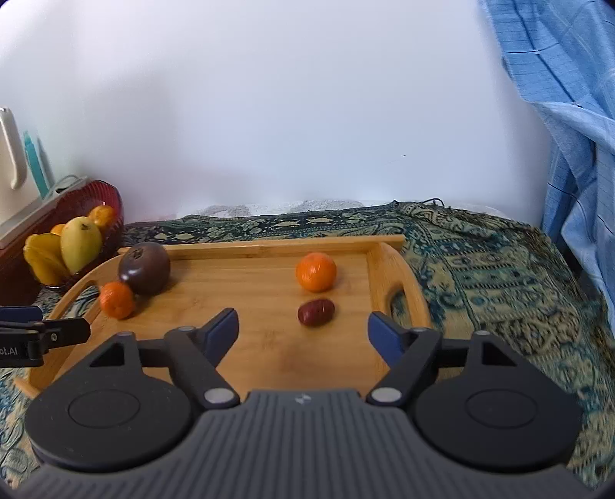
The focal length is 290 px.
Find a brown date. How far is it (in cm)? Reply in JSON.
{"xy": [317, 312], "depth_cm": 22.2}
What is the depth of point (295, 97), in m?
0.42
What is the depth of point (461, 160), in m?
0.44
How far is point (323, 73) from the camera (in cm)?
39.7
